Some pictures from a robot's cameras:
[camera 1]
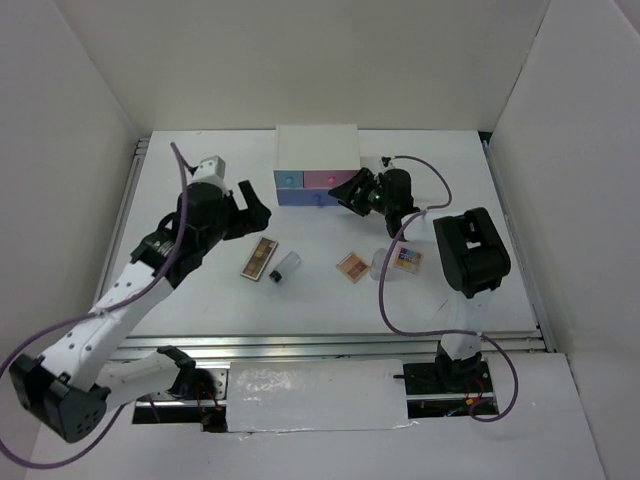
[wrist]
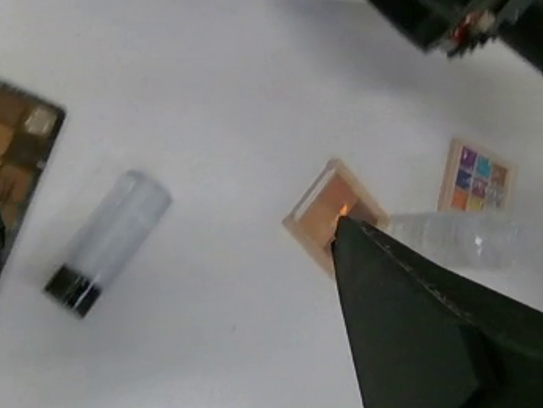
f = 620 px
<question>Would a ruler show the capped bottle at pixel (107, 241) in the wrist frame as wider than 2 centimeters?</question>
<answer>Yes</answer>
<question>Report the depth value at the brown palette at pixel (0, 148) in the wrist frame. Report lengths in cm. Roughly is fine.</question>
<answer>37 centimeters</answer>
